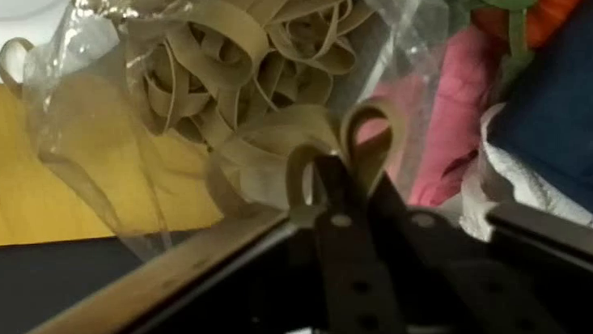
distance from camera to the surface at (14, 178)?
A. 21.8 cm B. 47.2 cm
B
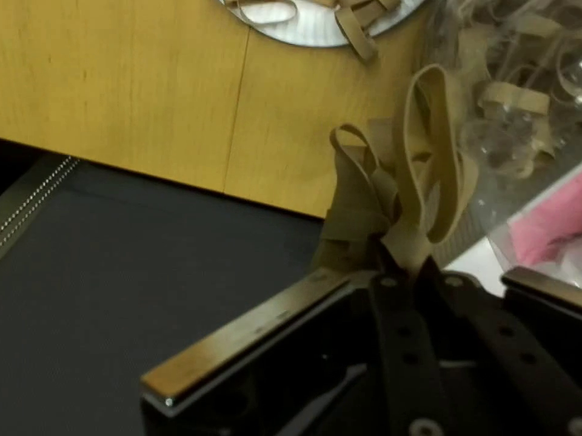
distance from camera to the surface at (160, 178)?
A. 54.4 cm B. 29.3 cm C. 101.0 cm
A
